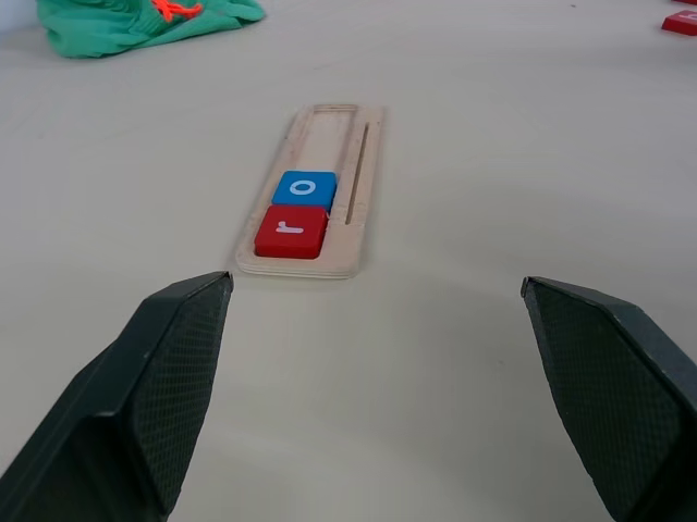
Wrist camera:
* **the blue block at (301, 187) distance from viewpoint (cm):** 25
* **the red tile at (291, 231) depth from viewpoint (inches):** 9
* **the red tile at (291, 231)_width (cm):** 3
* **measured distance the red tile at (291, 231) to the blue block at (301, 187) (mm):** 39
